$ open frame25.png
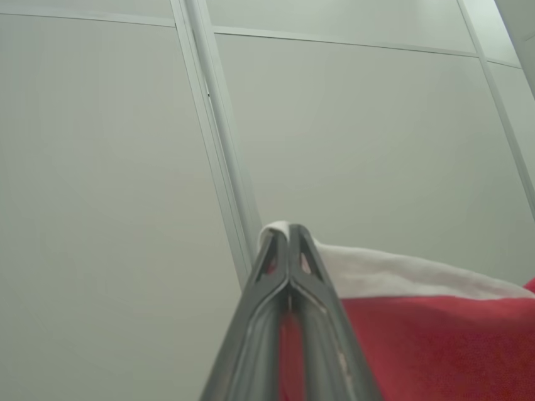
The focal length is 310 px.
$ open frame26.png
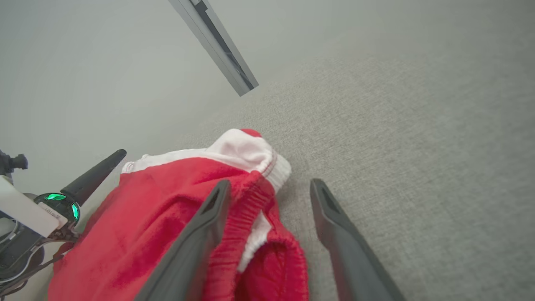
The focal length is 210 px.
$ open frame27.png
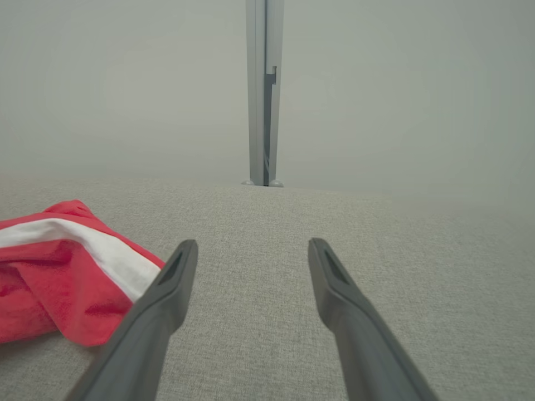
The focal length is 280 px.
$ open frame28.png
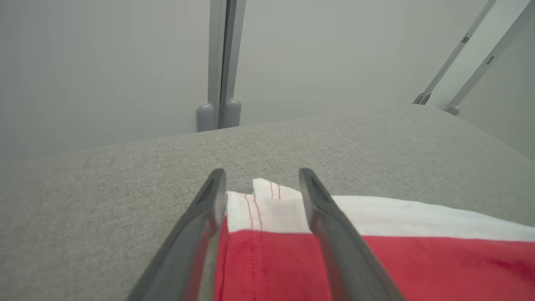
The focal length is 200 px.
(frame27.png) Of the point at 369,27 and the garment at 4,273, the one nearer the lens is the garment at 4,273.
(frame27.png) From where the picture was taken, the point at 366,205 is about 36.6 centimetres away.
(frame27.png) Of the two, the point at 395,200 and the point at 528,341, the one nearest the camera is the point at 528,341.
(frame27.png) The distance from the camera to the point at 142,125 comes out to 69.1 centimetres.
